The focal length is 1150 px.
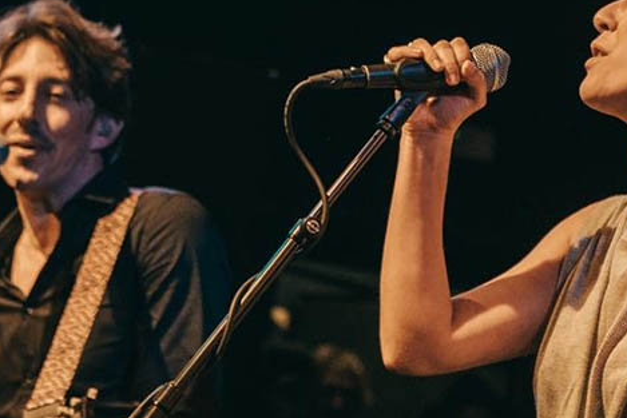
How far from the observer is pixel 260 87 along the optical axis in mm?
5815

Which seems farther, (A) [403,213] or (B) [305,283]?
(B) [305,283]

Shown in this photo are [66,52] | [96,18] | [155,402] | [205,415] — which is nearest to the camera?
[155,402]

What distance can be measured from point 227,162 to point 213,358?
12.9ft

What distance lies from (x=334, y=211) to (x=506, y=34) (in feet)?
5.00

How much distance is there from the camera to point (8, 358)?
3197mm

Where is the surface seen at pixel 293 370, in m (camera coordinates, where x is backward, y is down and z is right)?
(-6.29, 0.88, -0.11)

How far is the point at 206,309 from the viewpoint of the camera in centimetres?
291

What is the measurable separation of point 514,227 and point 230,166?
4.95ft

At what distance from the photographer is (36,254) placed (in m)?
3.36

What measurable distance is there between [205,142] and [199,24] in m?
0.60

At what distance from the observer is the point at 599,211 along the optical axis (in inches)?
92.1

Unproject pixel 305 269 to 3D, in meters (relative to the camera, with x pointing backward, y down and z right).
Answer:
(-6.67, 0.35, -0.05)

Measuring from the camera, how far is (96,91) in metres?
3.53

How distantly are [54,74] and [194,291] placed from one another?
0.97m

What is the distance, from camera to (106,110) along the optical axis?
3545mm

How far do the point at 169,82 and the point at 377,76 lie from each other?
3.80 m

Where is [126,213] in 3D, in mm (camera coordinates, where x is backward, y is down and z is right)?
(-3216, 11, -523)

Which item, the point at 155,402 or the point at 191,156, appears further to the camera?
the point at 191,156

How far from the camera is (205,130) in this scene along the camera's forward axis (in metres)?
5.78

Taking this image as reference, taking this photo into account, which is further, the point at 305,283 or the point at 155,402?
the point at 305,283

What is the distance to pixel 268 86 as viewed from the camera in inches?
229

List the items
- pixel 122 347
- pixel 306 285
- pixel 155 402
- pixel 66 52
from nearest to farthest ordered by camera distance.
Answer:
pixel 155 402 → pixel 122 347 → pixel 66 52 → pixel 306 285
